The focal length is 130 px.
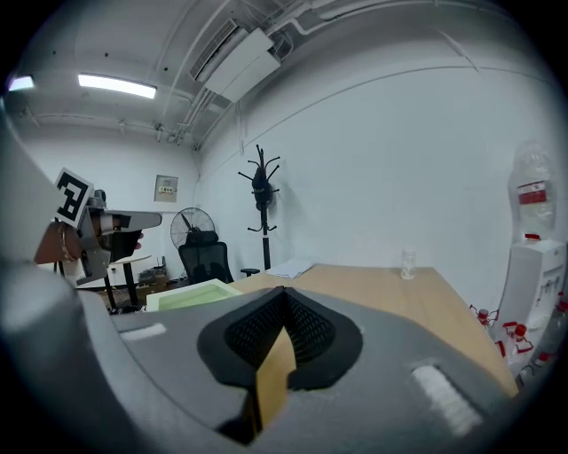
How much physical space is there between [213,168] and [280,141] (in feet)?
5.01

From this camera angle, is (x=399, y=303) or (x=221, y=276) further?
(x=221, y=276)

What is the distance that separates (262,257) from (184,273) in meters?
2.16

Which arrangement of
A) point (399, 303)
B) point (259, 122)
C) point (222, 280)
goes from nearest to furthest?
point (399, 303) < point (222, 280) < point (259, 122)

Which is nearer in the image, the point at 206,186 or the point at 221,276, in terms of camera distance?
the point at 221,276

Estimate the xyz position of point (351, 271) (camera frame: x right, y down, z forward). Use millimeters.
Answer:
(384, 290, 714)

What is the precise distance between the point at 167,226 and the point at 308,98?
3021 mm

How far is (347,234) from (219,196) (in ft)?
6.04

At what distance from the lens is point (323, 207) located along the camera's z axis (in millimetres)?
938

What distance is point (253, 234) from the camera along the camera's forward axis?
142.2cm

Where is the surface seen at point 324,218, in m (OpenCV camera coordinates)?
(0.278, -0.026, 0.933)

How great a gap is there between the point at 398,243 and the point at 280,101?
1.73 metres

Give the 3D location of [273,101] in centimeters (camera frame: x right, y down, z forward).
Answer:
(-13.4, -141.9, 126.2)

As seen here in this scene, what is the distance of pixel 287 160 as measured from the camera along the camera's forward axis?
113.7 cm

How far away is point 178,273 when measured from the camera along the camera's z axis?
2.18 metres

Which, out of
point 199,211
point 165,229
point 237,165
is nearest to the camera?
point 237,165

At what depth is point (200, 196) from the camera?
2485mm

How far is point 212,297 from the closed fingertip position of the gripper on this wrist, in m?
0.57

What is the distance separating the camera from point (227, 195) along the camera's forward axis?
1768 millimetres

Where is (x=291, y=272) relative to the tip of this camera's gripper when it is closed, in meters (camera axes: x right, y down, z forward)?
(0.044, 0.247, 0.663)

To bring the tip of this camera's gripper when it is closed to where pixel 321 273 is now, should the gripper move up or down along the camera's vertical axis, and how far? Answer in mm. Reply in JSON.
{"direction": "down", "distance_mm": 248}

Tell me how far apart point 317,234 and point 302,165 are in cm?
56.7

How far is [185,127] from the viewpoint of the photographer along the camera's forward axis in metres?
1.85

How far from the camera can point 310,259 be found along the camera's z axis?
1.00m

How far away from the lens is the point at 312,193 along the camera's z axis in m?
0.99

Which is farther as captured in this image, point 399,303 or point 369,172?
point 369,172

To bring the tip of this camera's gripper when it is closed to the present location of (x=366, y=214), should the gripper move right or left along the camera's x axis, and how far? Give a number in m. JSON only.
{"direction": "right", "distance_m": 0.513}
